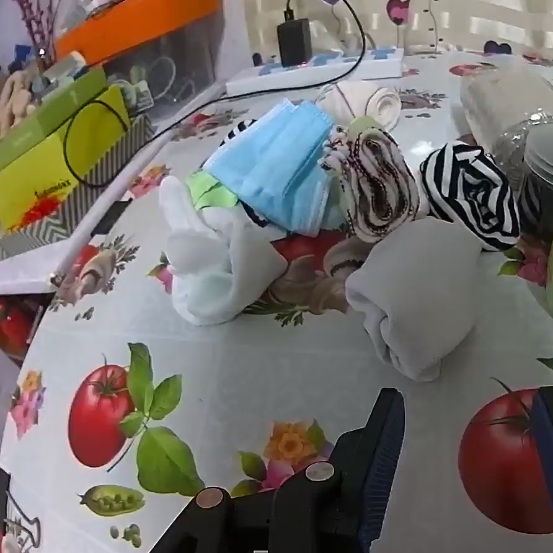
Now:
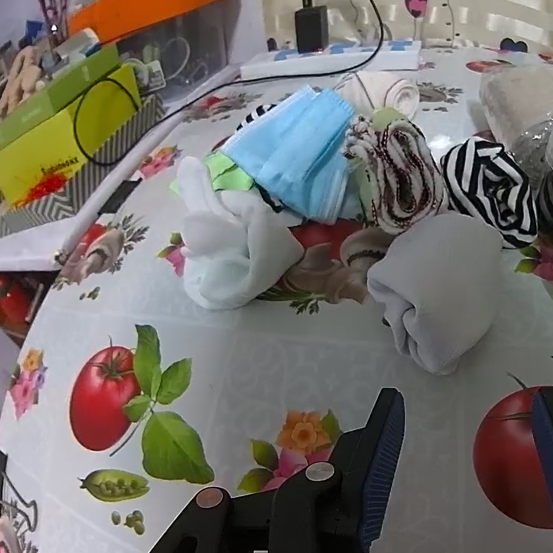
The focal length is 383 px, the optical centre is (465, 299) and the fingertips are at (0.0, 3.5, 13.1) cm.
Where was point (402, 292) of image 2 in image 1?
[376, 300]
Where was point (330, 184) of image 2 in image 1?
[311, 196]
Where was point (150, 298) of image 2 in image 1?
[142, 316]
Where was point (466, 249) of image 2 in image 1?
[442, 254]
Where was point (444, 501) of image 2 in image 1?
[430, 508]
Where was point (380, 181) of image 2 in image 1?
[354, 190]
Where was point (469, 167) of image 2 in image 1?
[448, 171]
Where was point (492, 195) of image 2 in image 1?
[473, 199]
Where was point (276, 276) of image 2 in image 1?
[261, 290]
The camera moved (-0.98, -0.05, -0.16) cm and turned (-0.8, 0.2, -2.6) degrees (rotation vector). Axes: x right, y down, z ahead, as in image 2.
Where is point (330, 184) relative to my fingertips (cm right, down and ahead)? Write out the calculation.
Match in image 1: (311, 196)
Lens distortion: too large to triangulate
Depth ≈ 21.7 cm
Right of the camera ≈ -8.3 cm
Down from the camera ≈ -7.1 cm
From the fingertips = (right, down, depth) − fingertips = (-8.3, -7.1, 21.7) − (0.0, 3.5, 13.1) = (-8.3, -10.6, 8.6) cm
Is that point where the fingertips would close? no
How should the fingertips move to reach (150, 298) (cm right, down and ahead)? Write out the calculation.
Match in image 1: (142, 316)
Lens distortion: too large to triangulate
Depth ≈ 18.1 cm
Right of the camera ≈ -19.8 cm
Down from the camera ≈ -0.1 cm
From the fingertips = (right, down, depth) − fingertips = (-19.8, -0.1, 18.1) − (0.0, 3.5, 13.1) = (-19.8, -3.6, 5.0) cm
Is that point where the fingertips would close? no
